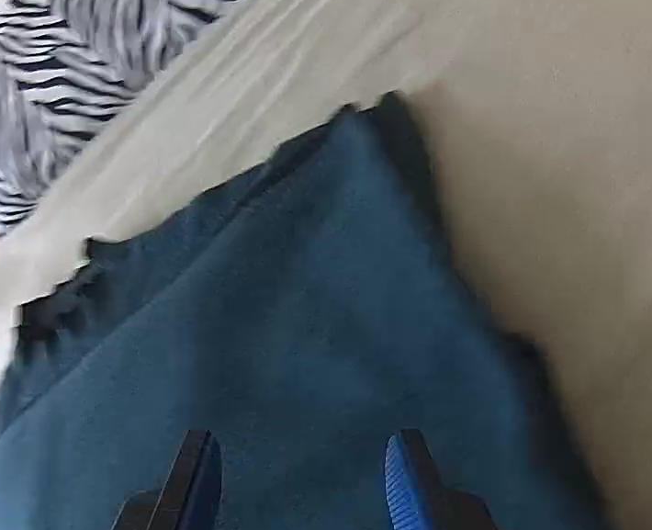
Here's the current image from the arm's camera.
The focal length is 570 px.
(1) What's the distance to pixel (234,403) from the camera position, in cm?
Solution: 20 cm.
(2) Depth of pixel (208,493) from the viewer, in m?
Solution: 0.10 m.
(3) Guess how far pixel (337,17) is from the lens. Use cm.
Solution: 37 cm.
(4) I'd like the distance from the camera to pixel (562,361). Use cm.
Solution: 15 cm.
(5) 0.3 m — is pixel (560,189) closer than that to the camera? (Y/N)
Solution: Y.
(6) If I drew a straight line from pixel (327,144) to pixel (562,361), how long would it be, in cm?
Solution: 15 cm.
